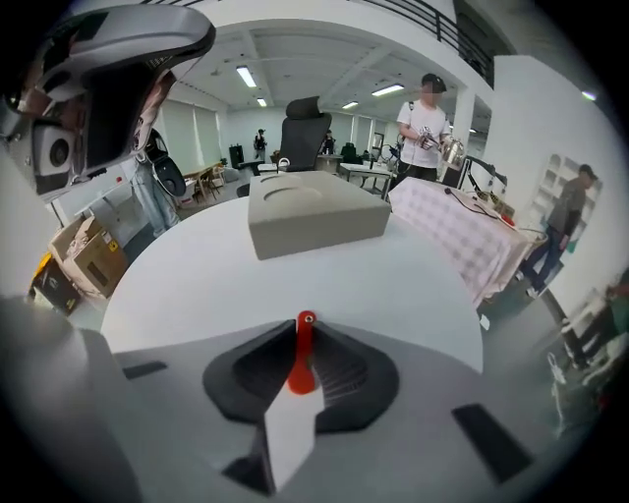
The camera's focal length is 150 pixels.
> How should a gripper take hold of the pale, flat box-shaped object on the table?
Grip it by opposite sides, keeping it level
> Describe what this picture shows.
A fisheye view from a gripper shows a pale box-shaped object on a round white table, with people, an office chair and other tables in a large bright room behind it.
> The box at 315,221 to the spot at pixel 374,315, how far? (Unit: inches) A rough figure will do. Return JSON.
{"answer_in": 4}
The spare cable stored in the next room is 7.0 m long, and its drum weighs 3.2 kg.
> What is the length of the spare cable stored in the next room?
7.0 m
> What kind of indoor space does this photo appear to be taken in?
A large open workshop or office
